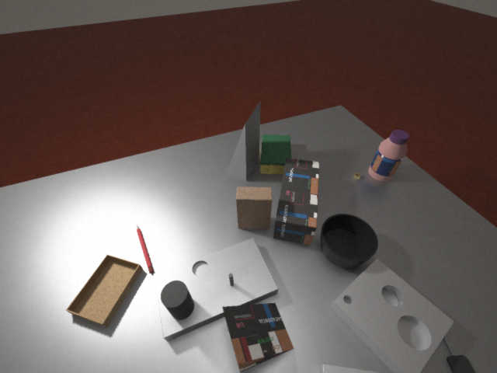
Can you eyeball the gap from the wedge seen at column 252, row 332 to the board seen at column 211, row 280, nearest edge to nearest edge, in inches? 0.3
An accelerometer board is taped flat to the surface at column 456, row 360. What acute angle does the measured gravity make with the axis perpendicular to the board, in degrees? 1
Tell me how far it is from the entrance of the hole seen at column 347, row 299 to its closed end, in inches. 0.5
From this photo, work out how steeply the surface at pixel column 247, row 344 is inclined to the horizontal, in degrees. 41
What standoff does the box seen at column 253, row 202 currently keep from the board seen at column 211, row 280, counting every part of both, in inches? 1.2
